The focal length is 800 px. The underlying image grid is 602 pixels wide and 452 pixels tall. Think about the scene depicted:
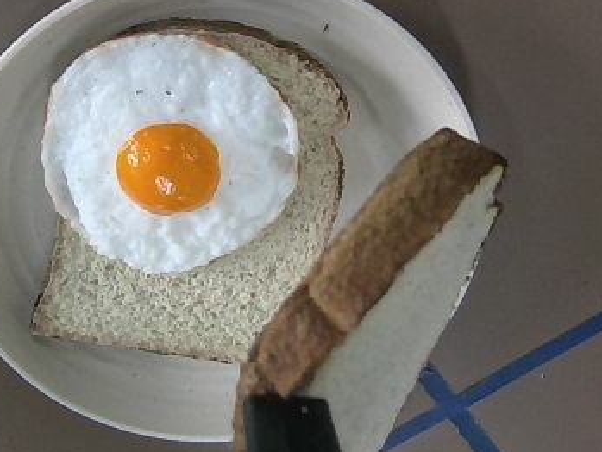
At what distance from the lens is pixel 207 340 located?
0.327 m

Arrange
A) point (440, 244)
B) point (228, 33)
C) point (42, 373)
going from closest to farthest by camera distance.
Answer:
point (440, 244) < point (228, 33) < point (42, 373)

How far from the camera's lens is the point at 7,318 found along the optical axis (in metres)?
0.307

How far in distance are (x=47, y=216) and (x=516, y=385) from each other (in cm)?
22.5

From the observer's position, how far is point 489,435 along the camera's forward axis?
0.398m

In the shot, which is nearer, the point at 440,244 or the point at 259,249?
the point at 440,244

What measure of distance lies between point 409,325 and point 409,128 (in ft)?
0.413

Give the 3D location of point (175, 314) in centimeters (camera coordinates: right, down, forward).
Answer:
(-5.0, 3.5, 32.0)

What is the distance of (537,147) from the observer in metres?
0.325

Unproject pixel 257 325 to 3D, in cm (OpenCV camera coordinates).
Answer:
(-1.8, 4.0, 32.6)

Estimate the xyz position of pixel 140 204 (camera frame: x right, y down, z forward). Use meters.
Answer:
(-0.056, -0.007, 0.280)

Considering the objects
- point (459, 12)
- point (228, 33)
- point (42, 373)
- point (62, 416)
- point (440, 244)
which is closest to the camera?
point (440, 244)

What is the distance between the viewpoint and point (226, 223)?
0.293 meters

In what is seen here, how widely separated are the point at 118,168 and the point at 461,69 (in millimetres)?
133

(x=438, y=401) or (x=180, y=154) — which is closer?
(x=180, y=154)

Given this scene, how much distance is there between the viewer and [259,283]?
1.040ft

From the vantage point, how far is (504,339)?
37.1 cm

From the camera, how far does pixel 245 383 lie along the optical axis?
162 mm

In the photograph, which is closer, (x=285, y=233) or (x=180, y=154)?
(x=180, y=154)

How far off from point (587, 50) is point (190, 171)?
15.6 cm

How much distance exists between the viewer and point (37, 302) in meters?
0.310

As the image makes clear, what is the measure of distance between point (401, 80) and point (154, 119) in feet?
0.289

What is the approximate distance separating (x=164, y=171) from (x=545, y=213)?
0.162 m
